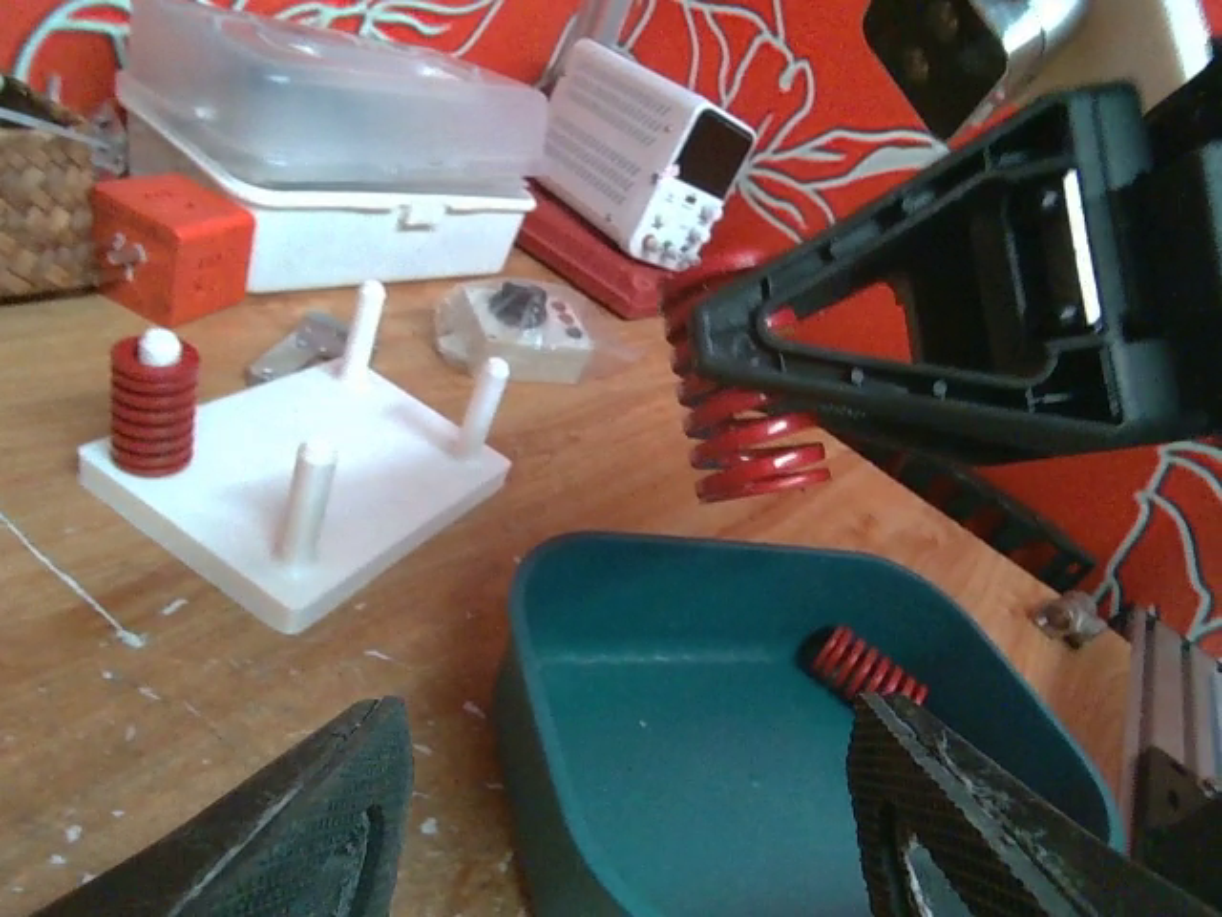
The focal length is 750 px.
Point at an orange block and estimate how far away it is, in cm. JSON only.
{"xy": [172, 237], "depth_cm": 38.0}
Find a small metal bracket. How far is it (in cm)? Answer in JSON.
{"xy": [319, 335], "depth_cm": 44.1}
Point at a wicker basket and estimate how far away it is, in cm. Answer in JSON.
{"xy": [48, 256], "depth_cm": 35.9}
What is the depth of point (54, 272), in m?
0.365
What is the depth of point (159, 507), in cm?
29.3
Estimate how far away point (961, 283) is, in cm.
17.6
